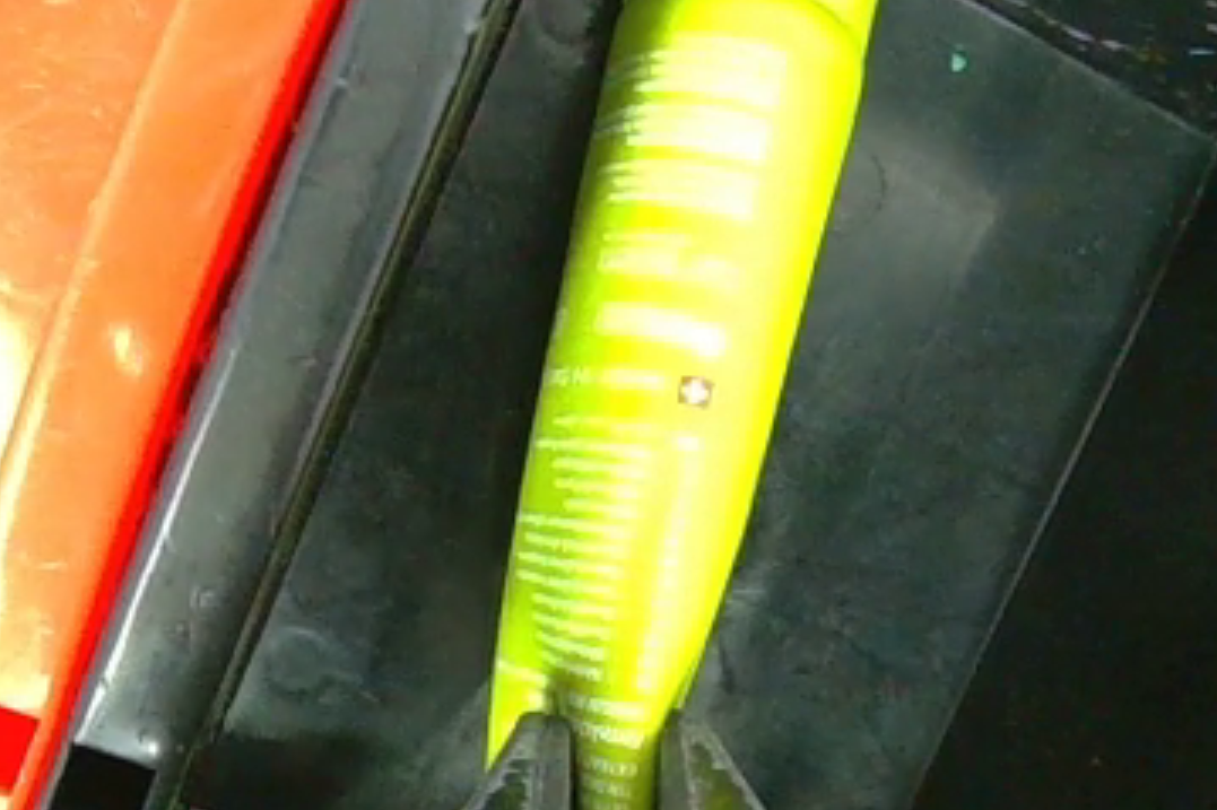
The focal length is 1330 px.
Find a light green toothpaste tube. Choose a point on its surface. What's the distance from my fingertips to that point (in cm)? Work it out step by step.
Where the fingertips would meet: pixel (621, 753), depth ≈ 14.9 cm
Light green toothpaste tube: pixel (733, 83), depth ≈ 12.6 cm
Ahead = object depth − fingertip depth = 12.6 − 14.9 = -2.3 cm
Right of the fingertips ≈ 1.1 cm
Down from the fingertips ≈ -6.7 cm
Distance = √(ahead² + right² + down²) = √((-2.3)² + 1.1² + (-6.7)²) = 7.2 cm
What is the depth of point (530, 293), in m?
0.174
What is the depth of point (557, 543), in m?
0.131
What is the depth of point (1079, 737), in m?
0.169
